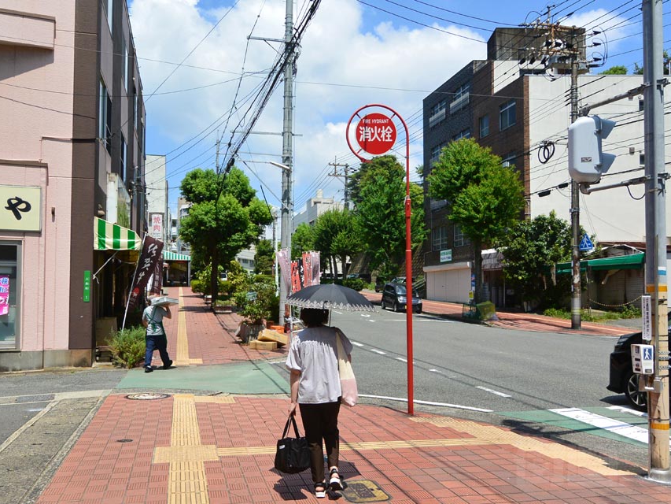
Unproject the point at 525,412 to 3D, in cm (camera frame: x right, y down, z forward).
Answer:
(286, 242, 924)

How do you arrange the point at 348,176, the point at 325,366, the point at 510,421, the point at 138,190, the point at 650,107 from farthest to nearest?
the point at 348,176 > the point at 138,190 > the point at 510,421 > the point at 650,107 > the point at 325,366

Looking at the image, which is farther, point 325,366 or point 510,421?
point 510,421

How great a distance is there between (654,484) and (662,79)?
3.95 meters

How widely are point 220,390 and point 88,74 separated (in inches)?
305

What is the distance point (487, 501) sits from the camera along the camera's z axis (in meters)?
5.16

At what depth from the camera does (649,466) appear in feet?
19.4

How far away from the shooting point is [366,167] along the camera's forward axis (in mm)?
78248

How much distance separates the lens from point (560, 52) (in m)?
26.2

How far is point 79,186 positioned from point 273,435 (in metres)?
8.37

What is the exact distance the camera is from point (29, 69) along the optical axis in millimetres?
13408

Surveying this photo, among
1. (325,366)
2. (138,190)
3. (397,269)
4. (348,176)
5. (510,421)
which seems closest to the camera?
(325,366)

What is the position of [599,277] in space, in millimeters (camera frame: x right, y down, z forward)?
(13798, 1338, 31981)

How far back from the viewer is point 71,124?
528 inches

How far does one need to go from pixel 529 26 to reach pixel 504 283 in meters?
17.1

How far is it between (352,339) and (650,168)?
14.6m

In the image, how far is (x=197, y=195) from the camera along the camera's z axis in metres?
34.2

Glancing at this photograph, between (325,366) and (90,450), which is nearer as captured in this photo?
(325,366)

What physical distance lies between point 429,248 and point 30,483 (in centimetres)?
4775

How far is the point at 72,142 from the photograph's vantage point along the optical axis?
13.4 metres

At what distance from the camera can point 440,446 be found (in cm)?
694

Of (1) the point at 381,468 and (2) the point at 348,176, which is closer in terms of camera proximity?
(1) the point at 381,468

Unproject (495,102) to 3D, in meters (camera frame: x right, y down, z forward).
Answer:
(10.48, -9.78, 40.20)
